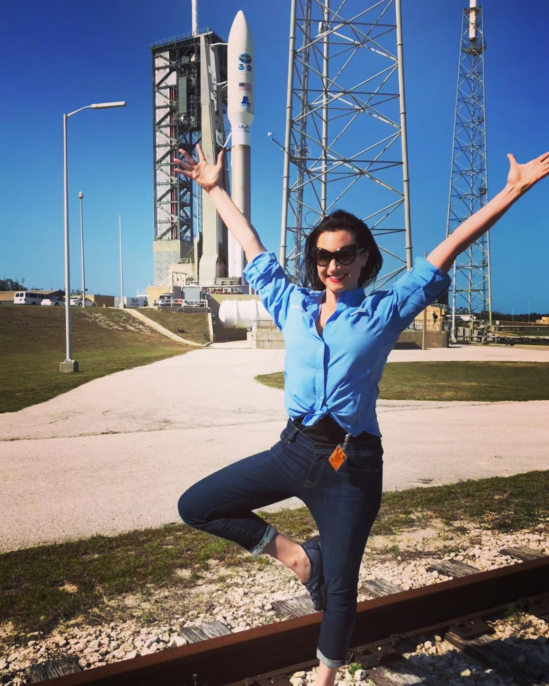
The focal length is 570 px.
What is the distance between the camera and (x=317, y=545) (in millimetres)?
2680

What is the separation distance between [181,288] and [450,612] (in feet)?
195

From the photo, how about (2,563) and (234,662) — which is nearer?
(234,662)

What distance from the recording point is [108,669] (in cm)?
259

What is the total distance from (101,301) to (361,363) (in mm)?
79053

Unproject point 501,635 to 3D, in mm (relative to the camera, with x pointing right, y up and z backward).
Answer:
(1351, -1740, -3416)

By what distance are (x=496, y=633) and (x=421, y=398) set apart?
10022 millimetres

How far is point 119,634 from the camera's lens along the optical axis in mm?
3348

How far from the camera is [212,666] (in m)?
2.78

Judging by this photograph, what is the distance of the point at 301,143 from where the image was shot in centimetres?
3738

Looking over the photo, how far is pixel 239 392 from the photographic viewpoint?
46.4 ft

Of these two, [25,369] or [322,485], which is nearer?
[322,485]

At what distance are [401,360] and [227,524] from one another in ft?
74.2

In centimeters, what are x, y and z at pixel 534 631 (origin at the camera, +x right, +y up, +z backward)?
(157, -174, -347)

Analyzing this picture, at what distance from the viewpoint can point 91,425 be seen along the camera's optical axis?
10016 mm

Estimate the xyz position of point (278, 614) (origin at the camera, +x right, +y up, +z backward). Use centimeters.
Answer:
(2, -169, -357)

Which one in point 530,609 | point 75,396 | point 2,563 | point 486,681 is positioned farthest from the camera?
point 75,396

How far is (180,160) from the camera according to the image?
3.50 meters

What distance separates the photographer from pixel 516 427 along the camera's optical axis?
9922 millimetres

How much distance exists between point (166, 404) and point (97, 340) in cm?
2395

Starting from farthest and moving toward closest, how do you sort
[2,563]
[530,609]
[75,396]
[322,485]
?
[75,396] > [2,563] > [530,609] > [322,485]

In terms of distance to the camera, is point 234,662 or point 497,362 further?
point 497,362

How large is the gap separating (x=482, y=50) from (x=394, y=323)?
5691 centimetres
